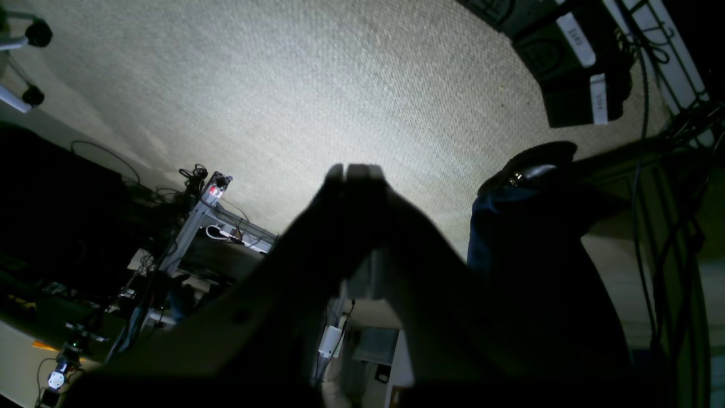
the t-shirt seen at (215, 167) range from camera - Not in view
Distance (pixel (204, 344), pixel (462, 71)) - 61 centimeters
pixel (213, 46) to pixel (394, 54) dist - 38 centimeters
